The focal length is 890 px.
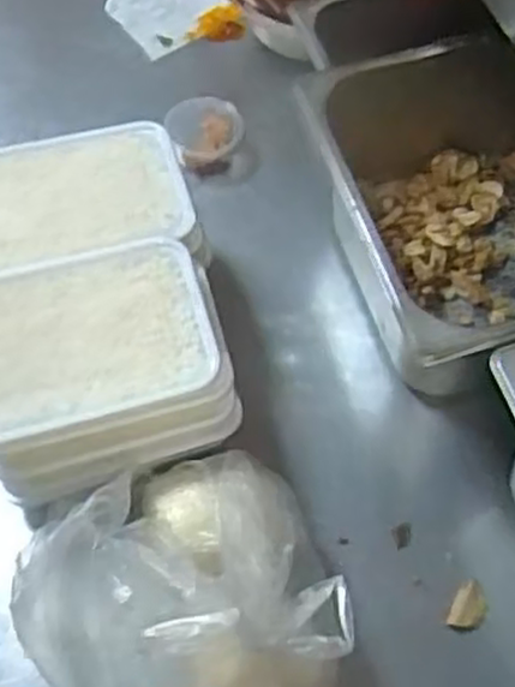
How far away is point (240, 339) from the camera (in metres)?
0.73

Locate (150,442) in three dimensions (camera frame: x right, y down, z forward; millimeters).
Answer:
(-71, 65, 607)

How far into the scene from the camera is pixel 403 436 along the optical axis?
2.297 feet

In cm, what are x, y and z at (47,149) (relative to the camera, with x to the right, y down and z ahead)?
(-15.6, -14.5, 66.0)

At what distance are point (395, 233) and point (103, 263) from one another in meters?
0.28

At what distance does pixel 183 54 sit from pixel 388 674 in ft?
2.03

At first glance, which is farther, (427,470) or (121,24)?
(121,24)

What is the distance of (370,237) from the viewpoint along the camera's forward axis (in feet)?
1.99

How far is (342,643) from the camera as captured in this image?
49.8 cm

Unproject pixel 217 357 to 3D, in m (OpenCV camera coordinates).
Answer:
(-0.025, 0.008, 0.580)

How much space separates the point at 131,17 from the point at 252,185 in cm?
26.7

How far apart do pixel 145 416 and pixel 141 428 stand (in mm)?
15

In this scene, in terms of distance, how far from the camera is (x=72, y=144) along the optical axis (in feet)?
2.17

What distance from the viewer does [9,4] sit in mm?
987

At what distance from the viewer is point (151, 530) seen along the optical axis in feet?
1.76

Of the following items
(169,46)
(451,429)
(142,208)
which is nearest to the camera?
(142,208)

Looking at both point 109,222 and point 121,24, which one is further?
point 121,24

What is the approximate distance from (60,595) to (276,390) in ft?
0.73

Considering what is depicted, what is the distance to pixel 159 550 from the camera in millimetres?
536

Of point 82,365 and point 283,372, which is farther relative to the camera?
point 283,372

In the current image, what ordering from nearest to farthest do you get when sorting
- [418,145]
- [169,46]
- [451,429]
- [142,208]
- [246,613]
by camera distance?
[246,613] < [142,208] < [451,429] < [418,145] < [169,46]

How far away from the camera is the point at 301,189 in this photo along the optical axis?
81.2 centimetres

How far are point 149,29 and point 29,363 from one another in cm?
50.2
